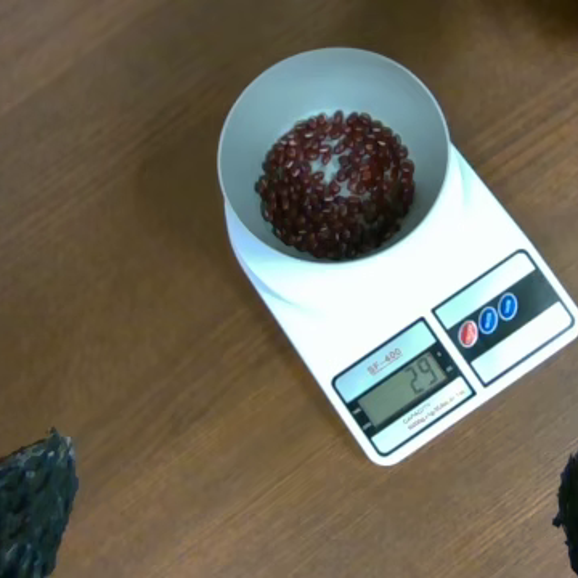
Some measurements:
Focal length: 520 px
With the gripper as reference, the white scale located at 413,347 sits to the right.
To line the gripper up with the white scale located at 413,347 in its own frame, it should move 52 millimeters right and 95 millimeters down.
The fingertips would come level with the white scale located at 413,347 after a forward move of 193 millimeters.
